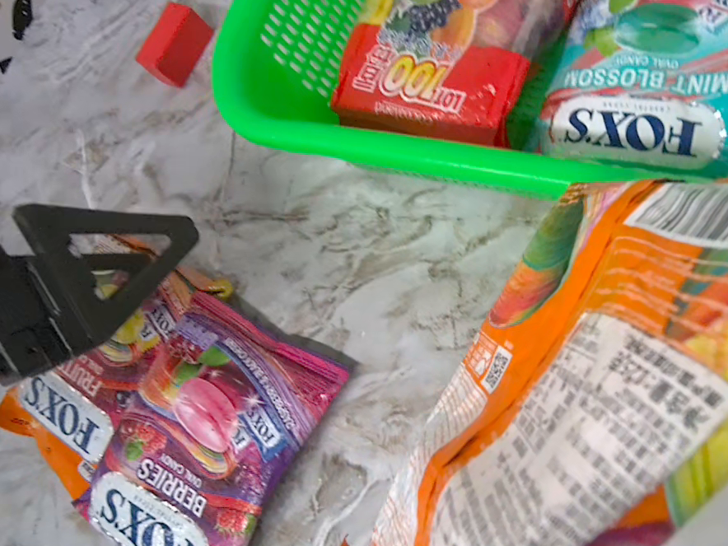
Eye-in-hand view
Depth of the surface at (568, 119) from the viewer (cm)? about 30.9 centimetres
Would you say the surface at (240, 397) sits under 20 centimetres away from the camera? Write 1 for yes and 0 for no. 0
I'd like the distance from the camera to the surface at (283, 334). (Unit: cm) about 40.4 centimetres
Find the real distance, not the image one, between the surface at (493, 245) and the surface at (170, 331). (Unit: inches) about 9.2 inches
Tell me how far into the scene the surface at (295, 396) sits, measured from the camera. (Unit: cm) about 35.1 centimetres
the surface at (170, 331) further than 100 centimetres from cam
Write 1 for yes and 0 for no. 0
